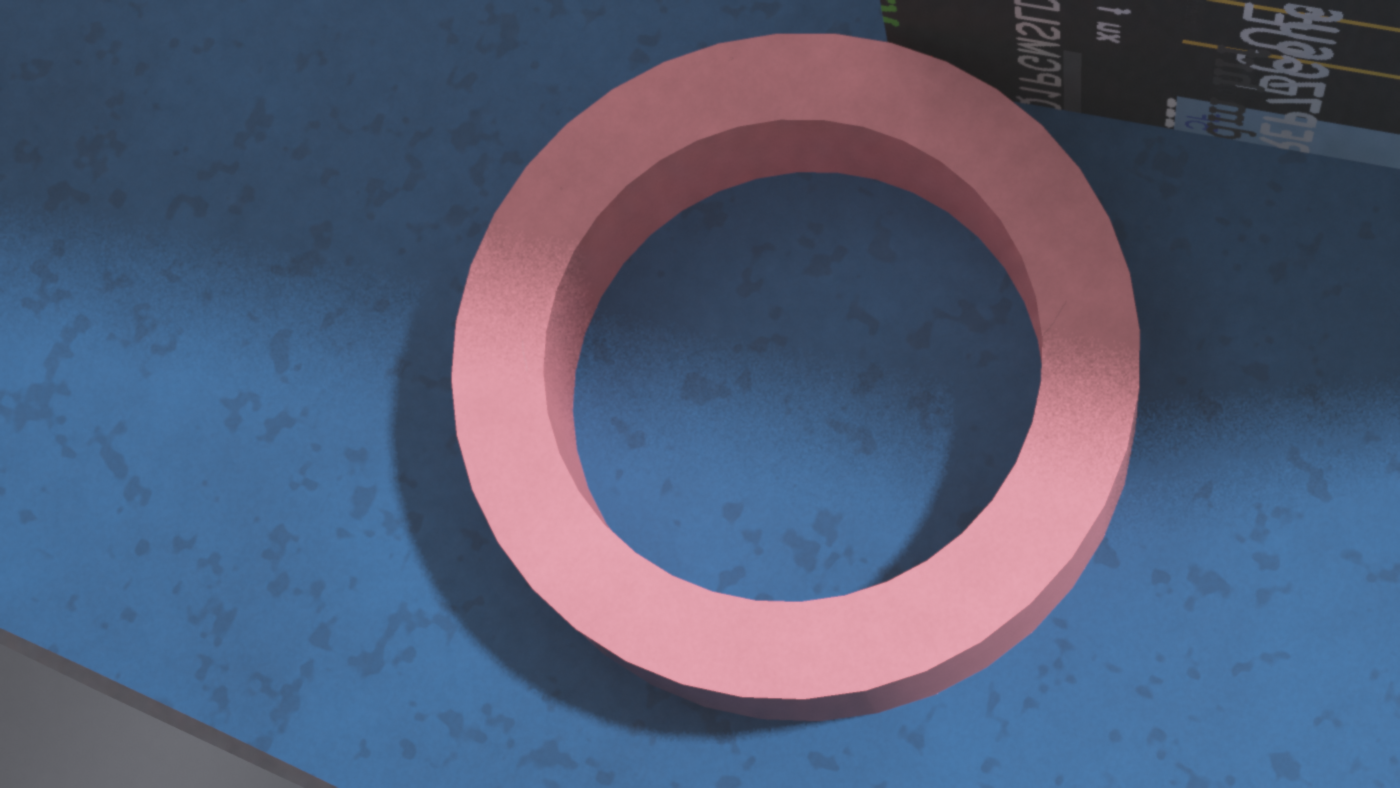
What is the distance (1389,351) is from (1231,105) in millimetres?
46

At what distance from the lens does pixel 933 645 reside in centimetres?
37.5

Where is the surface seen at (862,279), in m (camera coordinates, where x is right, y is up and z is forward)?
(0.026, 0.019, 0.416)

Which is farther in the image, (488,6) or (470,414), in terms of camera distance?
(488,6)

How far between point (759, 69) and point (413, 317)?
7.2cm

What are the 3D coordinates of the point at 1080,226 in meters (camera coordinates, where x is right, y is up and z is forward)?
(0.057, 0.025, 0.388)

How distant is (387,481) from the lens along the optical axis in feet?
1.374

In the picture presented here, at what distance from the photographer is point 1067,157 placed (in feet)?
1.285

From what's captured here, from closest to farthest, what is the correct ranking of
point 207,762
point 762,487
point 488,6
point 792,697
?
point 207,762
point 792,697
point 762,487
point 488,6

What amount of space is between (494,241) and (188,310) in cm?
6.2

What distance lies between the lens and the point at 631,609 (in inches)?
15.08

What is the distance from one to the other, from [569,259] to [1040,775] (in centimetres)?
10.7

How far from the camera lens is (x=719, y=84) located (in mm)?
403

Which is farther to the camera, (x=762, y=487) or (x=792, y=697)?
(x=762, y=487)

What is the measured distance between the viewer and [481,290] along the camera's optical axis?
39.9 cm

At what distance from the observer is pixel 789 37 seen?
1.322 feet

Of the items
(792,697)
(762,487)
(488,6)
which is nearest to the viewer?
(792,697)

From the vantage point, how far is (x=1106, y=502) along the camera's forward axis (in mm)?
379

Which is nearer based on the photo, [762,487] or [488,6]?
[762,487]

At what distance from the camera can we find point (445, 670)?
16.12 inches

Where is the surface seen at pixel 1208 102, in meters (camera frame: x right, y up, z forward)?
(0.079, 0.045, 0.400)

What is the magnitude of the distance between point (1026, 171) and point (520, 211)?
0.258ft

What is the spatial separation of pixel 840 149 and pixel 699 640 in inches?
3.31
